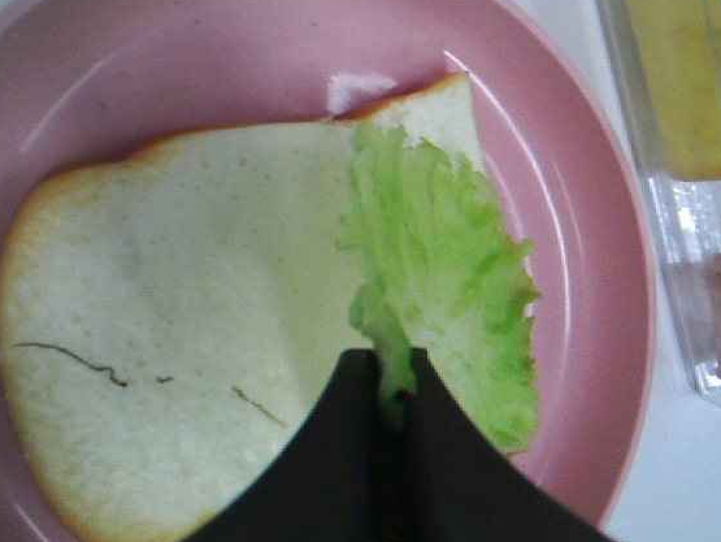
The camera sees pixel (595, 44) at a depth of 9.0 in.
The camera sees pixel (57, 51) at a depth of 5.7 in.
Of the two, pixel (246, 491) and pixel (0, 432), the farther is pixel (0, 432).
From pixel (596, 31) to pixel (57, 51) it is 7.0 in.
